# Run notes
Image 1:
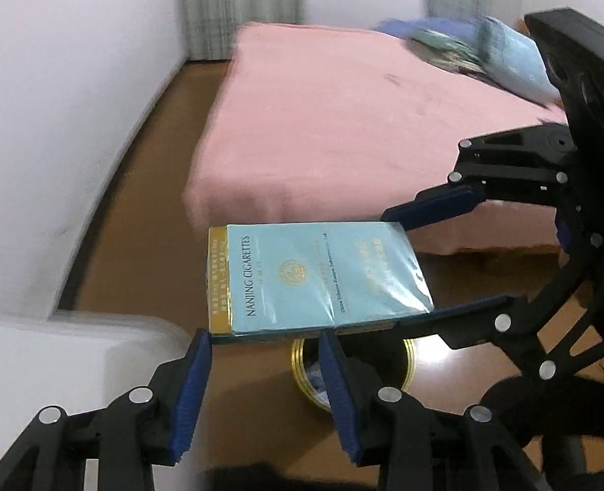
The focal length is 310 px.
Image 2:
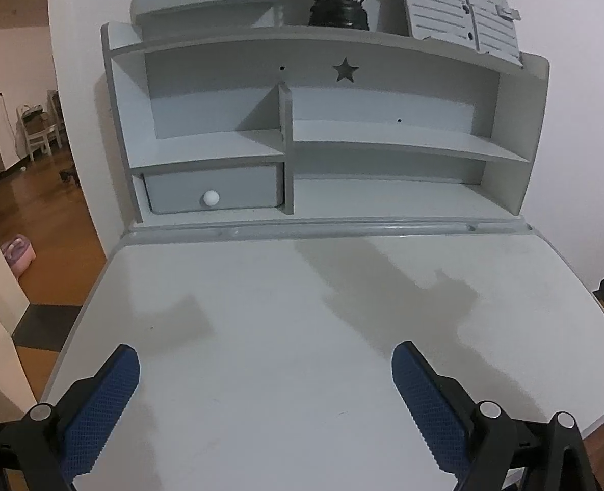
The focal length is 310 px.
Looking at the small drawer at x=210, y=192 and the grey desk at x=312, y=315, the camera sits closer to the grey desk.
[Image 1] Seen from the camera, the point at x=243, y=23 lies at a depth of 227.0 centimeters.
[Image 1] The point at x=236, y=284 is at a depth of 12.6 centimeters.
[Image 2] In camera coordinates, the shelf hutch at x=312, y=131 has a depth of 49.0 centimeters.
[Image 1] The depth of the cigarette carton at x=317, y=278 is 13.3 centimeters.
